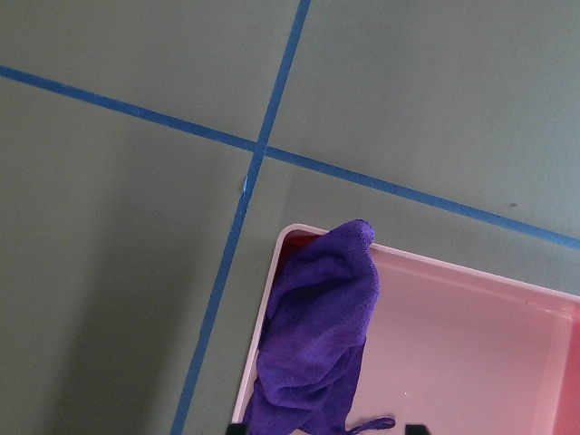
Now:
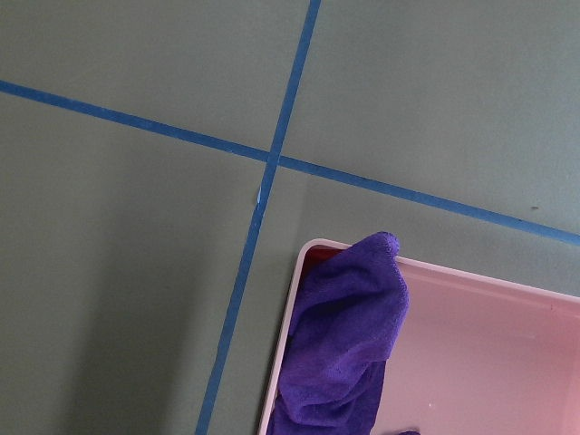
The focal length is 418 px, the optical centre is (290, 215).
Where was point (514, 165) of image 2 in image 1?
[494, 163]
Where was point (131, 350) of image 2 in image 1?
[116, 330]
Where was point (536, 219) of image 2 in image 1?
[514, 216]
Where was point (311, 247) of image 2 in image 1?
[289, 232]
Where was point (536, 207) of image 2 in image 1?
[515, 205]
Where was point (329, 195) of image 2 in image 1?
[313, 186]
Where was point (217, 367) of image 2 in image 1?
[199, 349]
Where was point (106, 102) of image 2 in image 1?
[99, 89]
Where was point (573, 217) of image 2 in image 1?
[550, 215]
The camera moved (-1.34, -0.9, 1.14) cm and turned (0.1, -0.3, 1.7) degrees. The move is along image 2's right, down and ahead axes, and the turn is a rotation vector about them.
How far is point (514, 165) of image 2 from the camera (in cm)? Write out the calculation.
Match in image 1: (494, 163)
Lens distortion: small
With the camera's turn undone = (494, 163) rotated by (-0.1, 0.3, -1.7) degrees = (495, 158)
Parallax in x = 495 - 514 = -19 px
Pixels from centre = 495 - 290 = 205 px
Depth = (focal length * move right - pixels from centre * move ahead) / parallax = (418 * (-1.34) - 205 * 1.14) / (-19) = (-560.12 - 233.7) / (-19) = -793.82 / (-19) = 41.8 cm
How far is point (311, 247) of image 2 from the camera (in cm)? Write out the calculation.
Match in image 1: (289, 232)
Lens distortion: small
With the camera's turn undone = (289, 232) rotated by (-0.1, 0.3, -1.7) degrees = (292, 233)
Parallax in x = 292 - 311 = -19 px
Pixels from centre = 292 - 290 = 2 px
Depth = (focal length * move right - pixels from centre * move ahead) / parallax = (418 * (-1.34) - 2 * 1.14) / (-19) = (-560.12 - 2.28) / (-19) = -562.4 / (-19) = 29.6 cm
